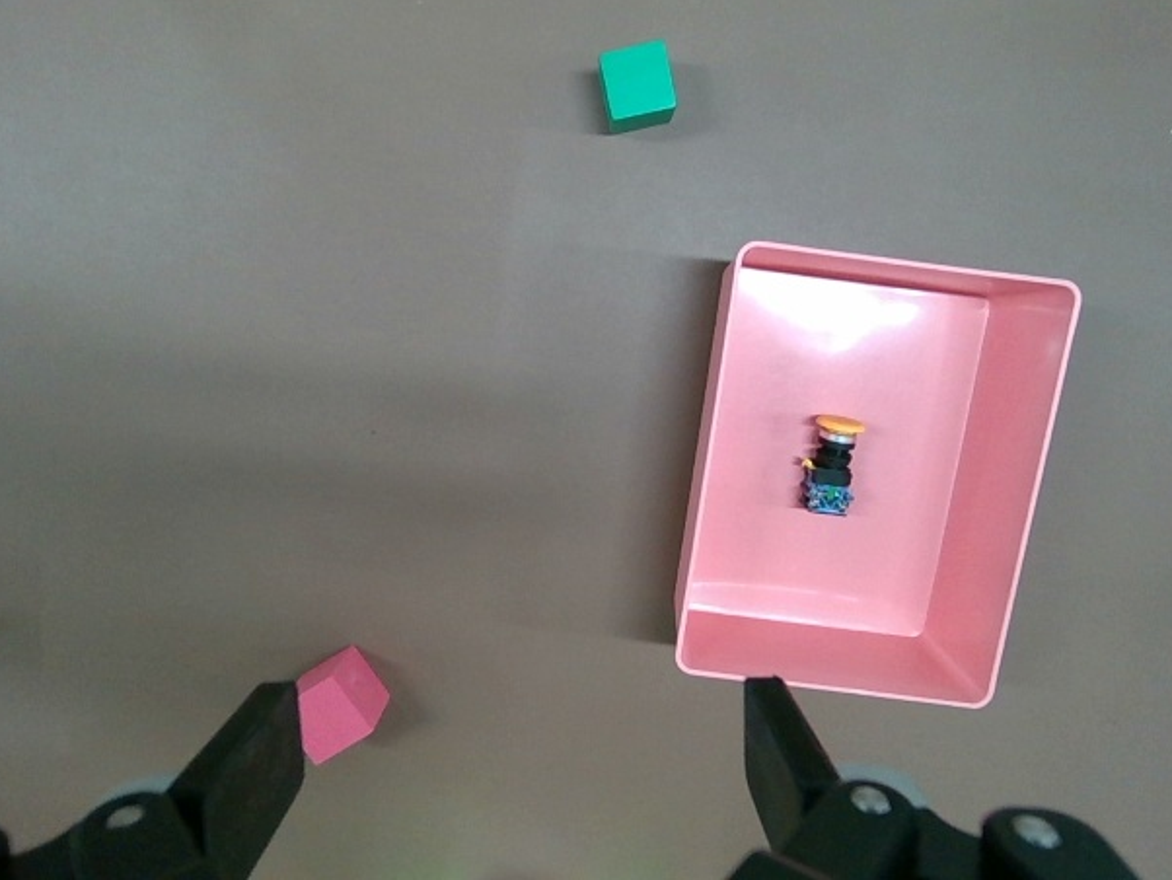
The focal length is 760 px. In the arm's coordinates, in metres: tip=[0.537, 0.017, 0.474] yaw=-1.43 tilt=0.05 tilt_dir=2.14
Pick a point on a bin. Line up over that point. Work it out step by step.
Bin: at (703, 481)
Spot straight below the gripper: (582, 408)
Offset right in the picture ≈ 0.092 m
Offset up in the picture ≈ -0.044 m
Picture right, in the arm's axes = (cos(yaw), sin(yaw)) = (cos(-1.43), sin(-1.43)) = (0.140, -0.990)
Picture up, in the arm's axes = (-sin(yaw), cos(yaw)) = (0.990, 0.140)
Move = offset right × picture right + offset up × picture up = 0.092 × (0.140, -0.990) + (-0.044) × (0.990, 0.140) = (-0.031, -0.097) m
Target = tip + move = (0.537, 0.017) + (-0.031, -0.097) = (0.506, -0.080) m
Distance to move = √((-0.031)² + (-0.097)²) = 0.102 m
Lined up already (within 0.02 m)? 0.102 ≥ 0.02, so no
